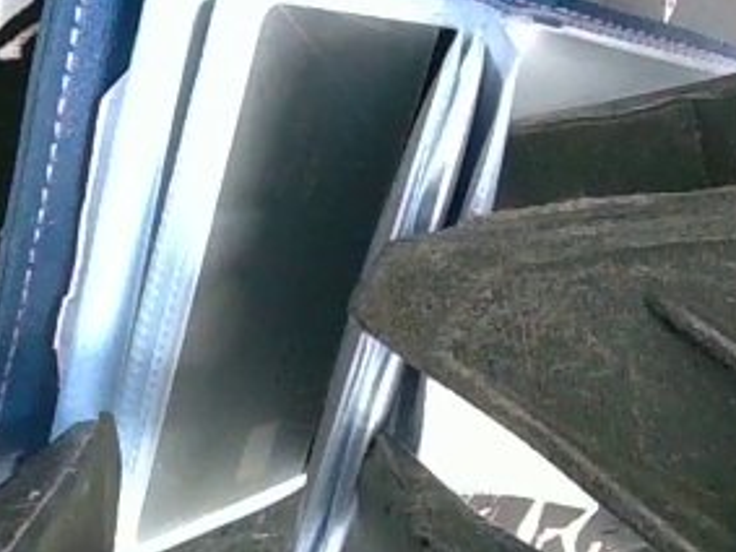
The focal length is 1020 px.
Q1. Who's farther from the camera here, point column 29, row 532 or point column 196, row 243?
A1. point column 196, row 243

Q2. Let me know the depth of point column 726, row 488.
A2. 12.8 centimeters

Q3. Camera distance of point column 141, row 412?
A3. 17.1 centimeters

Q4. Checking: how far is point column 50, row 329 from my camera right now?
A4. 15.1 centimeters

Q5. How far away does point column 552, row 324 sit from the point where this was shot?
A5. 12.6 centimeters

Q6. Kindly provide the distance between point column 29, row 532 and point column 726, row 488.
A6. 8.3 centimeters

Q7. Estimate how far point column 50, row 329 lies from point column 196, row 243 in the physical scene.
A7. 2.7 centimeters

